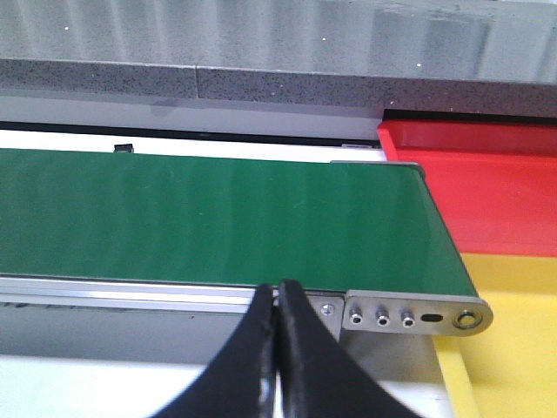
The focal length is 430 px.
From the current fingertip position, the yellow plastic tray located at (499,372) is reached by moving 14.0 cm right, 13.0 cm down and 12.3 cm forward.
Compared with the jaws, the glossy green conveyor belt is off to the left.
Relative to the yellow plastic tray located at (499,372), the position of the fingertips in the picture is higher.
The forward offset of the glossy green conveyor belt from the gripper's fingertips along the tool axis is 17.2 cm.
